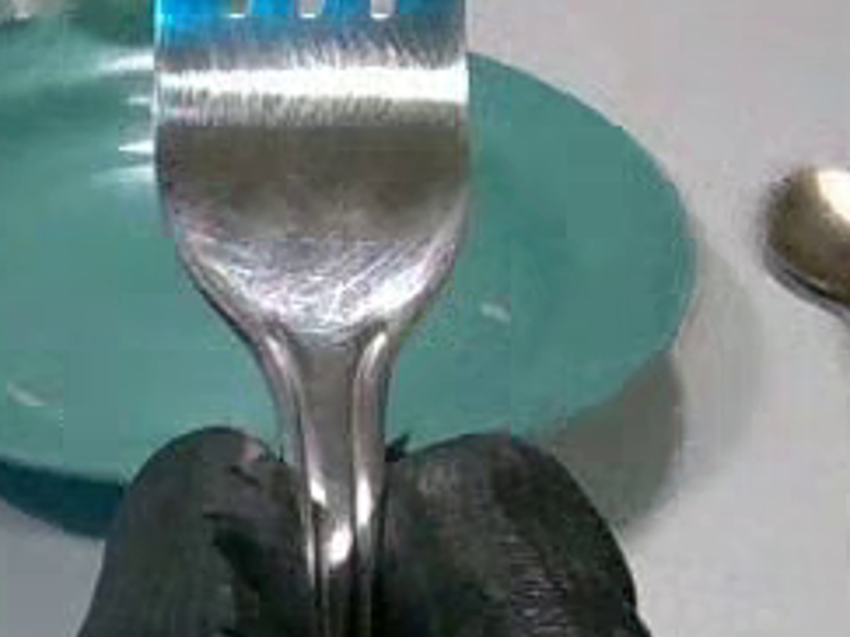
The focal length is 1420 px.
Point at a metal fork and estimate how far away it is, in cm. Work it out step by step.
Location: (313, 141)
Opposite edges: (159, 182), (466, 182)
Size in pixels = 466 − 159 = 307 px
Actual size ≈ 2.6 cm
Distance = focal length × actual size ÷ size in pixels = 1420 × 2.6 ÷ 307 = 12.0 cm
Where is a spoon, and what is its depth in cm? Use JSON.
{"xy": [841, 246], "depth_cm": 34.1}
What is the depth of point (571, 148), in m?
0.349
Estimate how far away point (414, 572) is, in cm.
8.0
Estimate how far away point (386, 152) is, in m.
0.117
